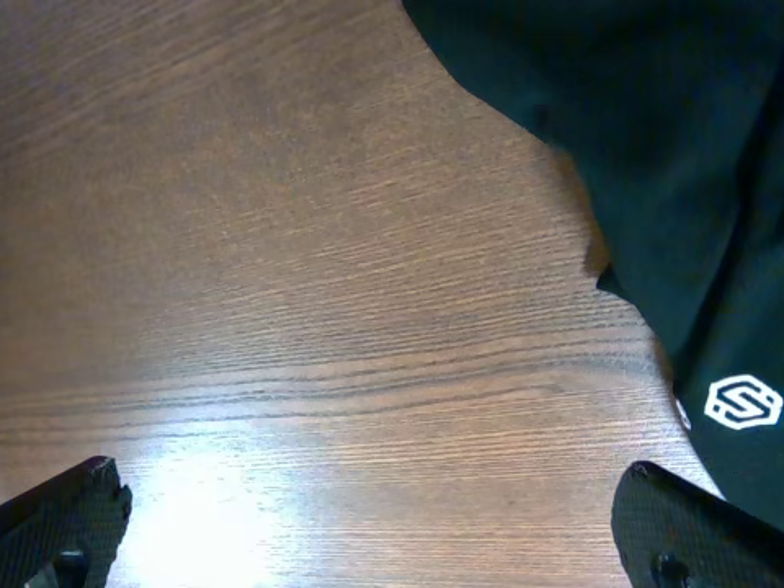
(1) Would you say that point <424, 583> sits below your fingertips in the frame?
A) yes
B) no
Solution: A
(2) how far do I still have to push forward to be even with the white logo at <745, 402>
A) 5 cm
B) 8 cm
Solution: B
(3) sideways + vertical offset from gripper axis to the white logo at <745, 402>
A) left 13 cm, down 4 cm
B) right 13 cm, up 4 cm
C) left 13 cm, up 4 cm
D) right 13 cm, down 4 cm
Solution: D
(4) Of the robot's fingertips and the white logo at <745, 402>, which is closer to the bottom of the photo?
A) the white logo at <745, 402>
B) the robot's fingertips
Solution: B
